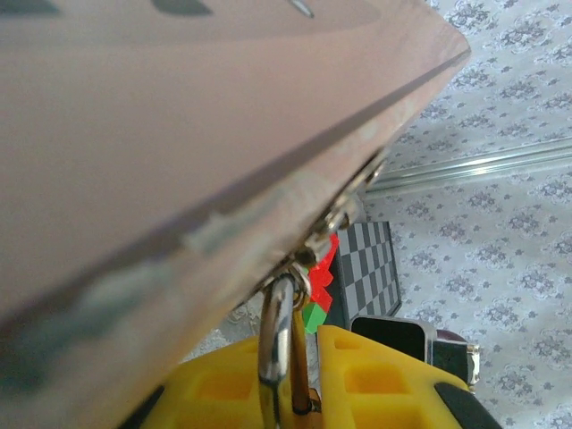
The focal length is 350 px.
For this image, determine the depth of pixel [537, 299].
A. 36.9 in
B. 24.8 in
B
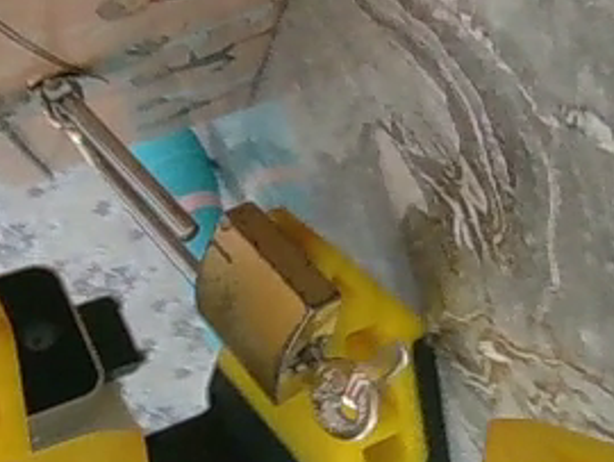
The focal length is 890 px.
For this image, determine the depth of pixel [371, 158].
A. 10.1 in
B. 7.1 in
B
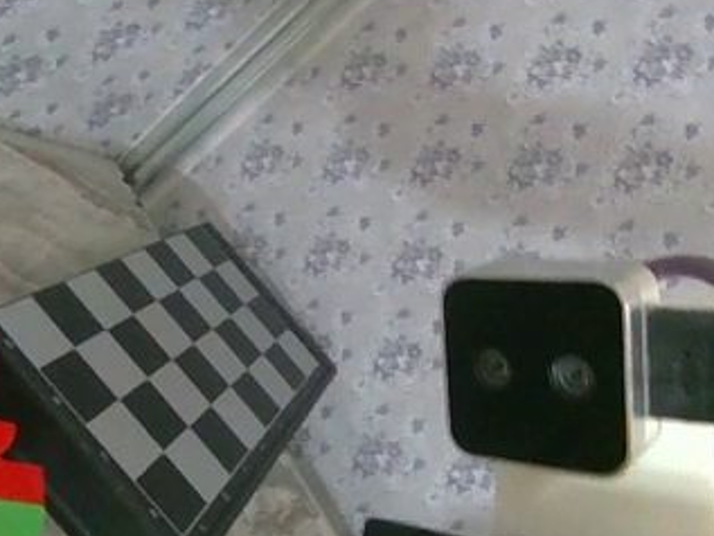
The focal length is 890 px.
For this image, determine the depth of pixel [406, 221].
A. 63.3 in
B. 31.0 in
B
